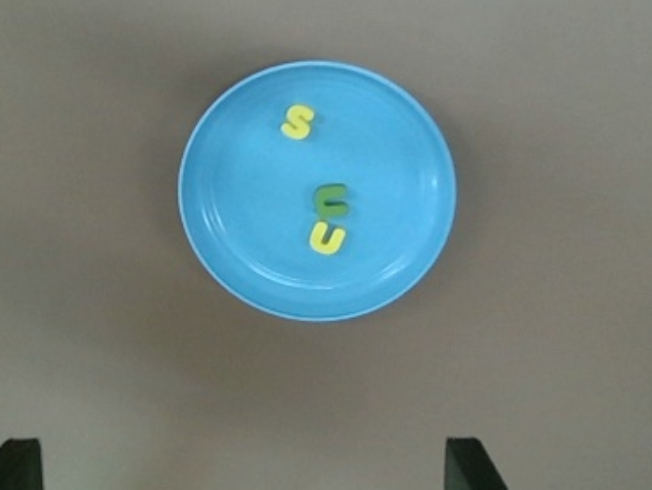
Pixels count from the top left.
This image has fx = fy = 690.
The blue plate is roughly 19.5 cm across.
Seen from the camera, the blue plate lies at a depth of 51.6 cm.
